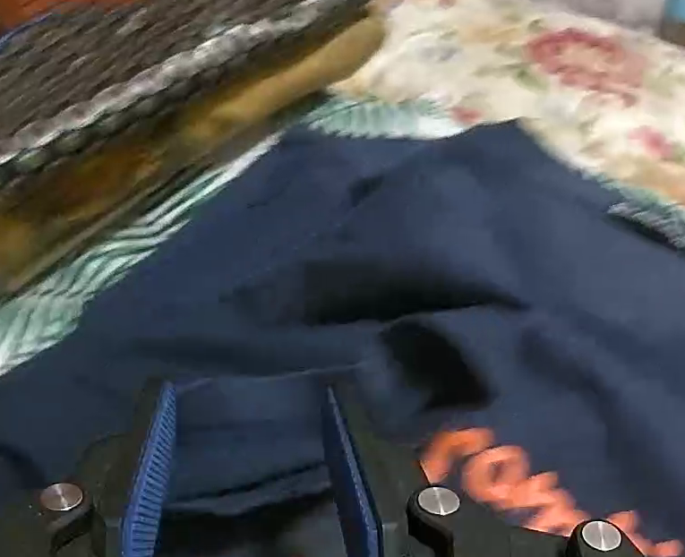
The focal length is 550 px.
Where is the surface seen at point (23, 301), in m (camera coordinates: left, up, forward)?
(0.150, -0.012, 0.231)

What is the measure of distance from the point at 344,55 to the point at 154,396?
0.922 ft

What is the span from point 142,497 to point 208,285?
0.145 metres

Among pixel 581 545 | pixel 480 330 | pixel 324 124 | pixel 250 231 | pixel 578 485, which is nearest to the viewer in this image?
pixel 581 545

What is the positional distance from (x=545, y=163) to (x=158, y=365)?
0.217 m

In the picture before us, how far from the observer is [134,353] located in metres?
0.192

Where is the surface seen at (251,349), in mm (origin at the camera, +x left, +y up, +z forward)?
(31, -24, 185)

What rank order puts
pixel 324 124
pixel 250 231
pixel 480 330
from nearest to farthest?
pixel 480 330 < pixel 250 231 < pixel 324 124

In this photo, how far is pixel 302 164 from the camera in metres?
0.279

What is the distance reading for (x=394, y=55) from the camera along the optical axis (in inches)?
38.27

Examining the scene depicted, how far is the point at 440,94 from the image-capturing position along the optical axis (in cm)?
88.0

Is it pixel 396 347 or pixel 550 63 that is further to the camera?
pixel 550 63

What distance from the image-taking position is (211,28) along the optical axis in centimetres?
26.8

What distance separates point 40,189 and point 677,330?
0.910 feet

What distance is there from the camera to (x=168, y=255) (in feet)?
0.772

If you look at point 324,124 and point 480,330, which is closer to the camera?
point 480,330

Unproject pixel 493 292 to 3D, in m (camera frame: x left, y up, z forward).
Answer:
(-0.057, -0.005, 0.202)

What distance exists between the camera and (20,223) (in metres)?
0.205

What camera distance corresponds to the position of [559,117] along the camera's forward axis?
820 millimetres

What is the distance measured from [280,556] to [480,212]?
0.173 metres

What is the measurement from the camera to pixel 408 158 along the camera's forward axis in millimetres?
270

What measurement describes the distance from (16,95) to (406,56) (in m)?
0.851

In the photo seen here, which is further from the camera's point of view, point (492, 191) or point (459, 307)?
point (492, 191)
